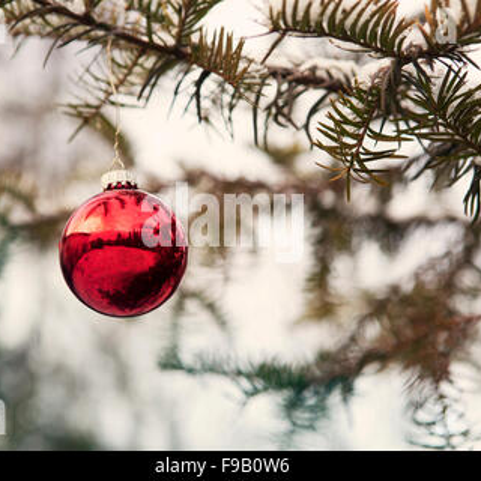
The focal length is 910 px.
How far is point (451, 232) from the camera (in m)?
0.60
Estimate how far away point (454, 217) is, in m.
0.60
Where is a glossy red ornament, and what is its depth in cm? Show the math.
Location: (124, 253)
Edges: (114, 316), (133, 187)
Size in pixels = sqrt((133 - 114)^2 + (316 - 187)^2) = 130 px
Actual size: about 6.1 cm
Depth = focal length * actual size / size in pixels = 910 * 6.1 / 130 = 42.7 cm
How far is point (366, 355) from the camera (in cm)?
54.1
